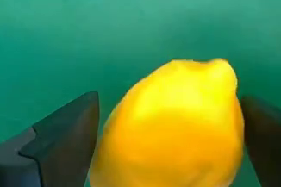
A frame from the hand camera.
> Could you estimate how far the yellow lemon at pixel (171, 133) is from the camera, in centimetres? A rough figure will do. Write numbers in words.
Eight centimetres
